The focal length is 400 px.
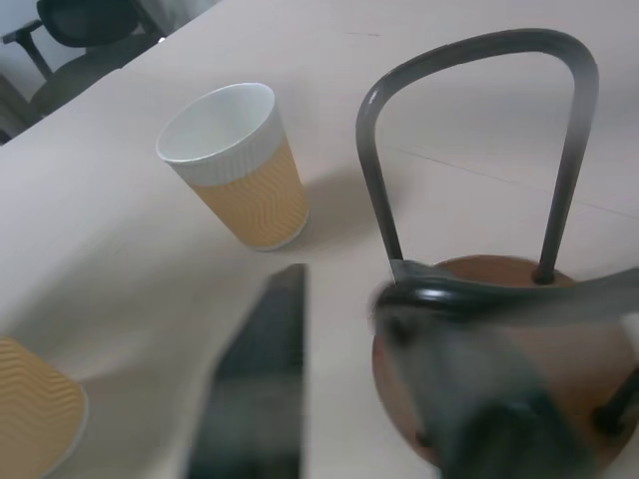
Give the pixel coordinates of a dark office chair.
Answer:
(91, 24)

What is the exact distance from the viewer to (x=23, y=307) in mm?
321

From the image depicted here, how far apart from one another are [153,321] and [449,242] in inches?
7.89

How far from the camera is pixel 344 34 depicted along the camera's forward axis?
46.0 cm

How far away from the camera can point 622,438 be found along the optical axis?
0.477 feet

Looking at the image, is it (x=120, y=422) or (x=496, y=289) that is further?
(x=120, y=422)

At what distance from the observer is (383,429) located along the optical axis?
0.17m

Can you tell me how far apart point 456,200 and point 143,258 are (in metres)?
0.24

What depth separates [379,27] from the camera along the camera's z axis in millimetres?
442

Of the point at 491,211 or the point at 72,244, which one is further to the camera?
the point at 72,244

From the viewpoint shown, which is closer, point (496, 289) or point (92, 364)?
point (496, 289)

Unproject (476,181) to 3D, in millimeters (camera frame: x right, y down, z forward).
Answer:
(103, -37, 249)

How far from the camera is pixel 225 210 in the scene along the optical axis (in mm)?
248

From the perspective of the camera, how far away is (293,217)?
26.4 cm

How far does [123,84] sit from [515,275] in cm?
62.6

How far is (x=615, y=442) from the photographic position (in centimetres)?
14.6

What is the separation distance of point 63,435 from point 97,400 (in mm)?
29

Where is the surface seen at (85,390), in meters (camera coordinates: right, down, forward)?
(-0.145, 0.096, 0.247)
